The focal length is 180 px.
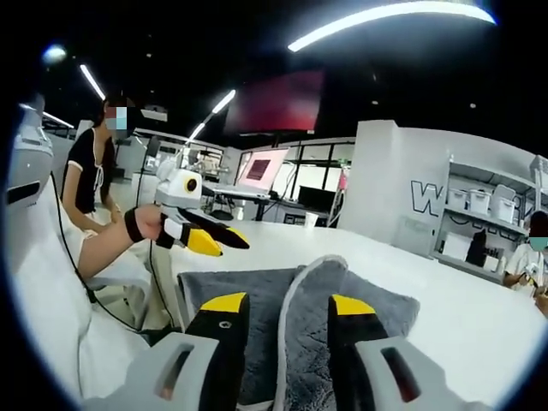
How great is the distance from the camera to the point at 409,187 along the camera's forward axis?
7.693 ft

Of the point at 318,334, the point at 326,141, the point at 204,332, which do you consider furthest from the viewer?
the point at 326,141

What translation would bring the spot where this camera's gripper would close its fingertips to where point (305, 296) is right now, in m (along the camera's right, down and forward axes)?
(0.015, 0.047, 0.078)

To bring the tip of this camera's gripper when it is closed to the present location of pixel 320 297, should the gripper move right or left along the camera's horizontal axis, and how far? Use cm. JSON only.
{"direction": "right", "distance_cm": 3.7}

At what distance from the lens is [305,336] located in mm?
148

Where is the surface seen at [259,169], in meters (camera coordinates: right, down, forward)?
(-0.129, -0.233, 0.910)

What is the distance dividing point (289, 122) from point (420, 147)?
272.1 centimetres

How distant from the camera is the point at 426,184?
6.963 ft

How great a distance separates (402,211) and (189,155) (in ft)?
21.852

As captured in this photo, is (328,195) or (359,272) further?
(328,195)

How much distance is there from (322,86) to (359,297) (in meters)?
0.787

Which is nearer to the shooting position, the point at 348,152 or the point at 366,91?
the point at 366,91

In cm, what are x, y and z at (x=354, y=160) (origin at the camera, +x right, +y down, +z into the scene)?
(120.6, -92.3, 286.1)

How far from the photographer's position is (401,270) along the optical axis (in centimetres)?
53.3

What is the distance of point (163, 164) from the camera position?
0.815ft

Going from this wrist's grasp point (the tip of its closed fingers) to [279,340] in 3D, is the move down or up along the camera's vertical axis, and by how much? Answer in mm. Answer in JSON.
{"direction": "down", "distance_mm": 55}

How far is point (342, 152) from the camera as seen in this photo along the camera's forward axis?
3868mm

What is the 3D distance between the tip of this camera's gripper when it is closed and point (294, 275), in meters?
0.215

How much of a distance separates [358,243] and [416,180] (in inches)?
89.77

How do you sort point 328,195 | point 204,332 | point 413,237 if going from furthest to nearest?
point 328,195, point 413,237, point 204,332

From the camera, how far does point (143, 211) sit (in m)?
0.251

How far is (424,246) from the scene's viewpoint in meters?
1.600

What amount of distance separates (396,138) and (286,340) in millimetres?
3244

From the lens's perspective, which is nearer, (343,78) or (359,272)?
(359,272)

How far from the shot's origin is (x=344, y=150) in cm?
383.4

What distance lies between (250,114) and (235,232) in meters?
0.793

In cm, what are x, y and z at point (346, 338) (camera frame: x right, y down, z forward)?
(2.7, 5.4, 6.1)
